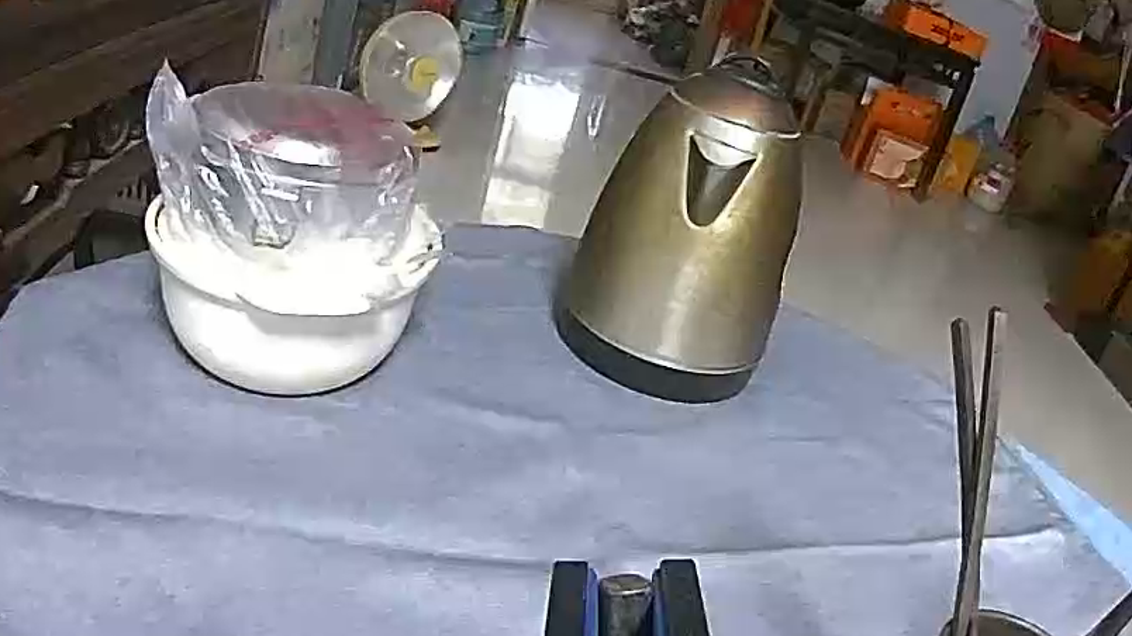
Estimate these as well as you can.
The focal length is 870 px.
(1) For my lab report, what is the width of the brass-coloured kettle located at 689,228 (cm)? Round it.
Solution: About 14cm.
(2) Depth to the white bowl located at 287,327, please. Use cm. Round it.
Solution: About 44cm.
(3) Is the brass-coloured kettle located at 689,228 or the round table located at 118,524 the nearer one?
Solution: The round table.
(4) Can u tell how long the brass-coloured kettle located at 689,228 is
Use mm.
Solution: About 232mm.
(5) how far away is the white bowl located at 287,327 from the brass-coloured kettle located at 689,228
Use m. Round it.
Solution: About 0.26m.
